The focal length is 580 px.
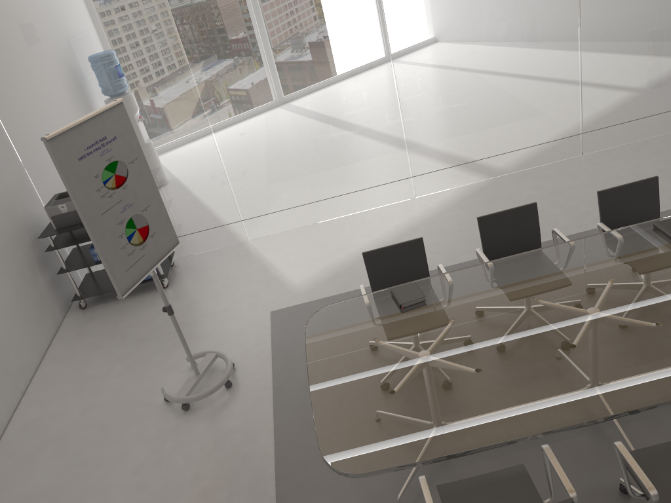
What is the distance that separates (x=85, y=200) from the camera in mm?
3351

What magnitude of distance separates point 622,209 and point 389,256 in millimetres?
1624

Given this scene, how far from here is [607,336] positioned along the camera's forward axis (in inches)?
111

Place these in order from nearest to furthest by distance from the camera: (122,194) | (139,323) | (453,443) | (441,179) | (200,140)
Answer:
1. (453,443)
2. (122,194)
3. (139,323)
4. (200,140)
5. (441,179)

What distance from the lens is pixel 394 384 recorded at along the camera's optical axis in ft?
9.36

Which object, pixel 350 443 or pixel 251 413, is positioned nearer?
pixel 350 443

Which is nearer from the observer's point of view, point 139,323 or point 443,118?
point 139,323

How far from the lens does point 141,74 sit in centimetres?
544

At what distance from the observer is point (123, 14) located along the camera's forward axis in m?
5.18

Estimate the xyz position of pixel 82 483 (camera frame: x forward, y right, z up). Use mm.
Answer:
(3755, -1637, -1501)

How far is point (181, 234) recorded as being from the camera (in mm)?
6220

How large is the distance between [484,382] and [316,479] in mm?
1243

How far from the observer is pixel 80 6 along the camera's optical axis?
511cm

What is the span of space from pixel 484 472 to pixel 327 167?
3686 millimetres

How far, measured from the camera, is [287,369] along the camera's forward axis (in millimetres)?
4281

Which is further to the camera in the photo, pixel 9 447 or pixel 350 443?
pixel 9 447

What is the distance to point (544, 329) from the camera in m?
2.95

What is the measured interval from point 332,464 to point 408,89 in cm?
420

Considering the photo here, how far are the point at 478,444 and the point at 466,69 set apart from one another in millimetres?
4285

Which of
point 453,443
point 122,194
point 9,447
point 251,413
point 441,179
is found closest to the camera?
point 453,443

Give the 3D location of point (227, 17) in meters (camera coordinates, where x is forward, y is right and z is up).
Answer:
(5.29, -0.98, 2.13)

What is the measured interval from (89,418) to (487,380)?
10.0 ft

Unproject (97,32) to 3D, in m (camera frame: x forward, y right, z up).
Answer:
(5.22, -2.14, 1.97)
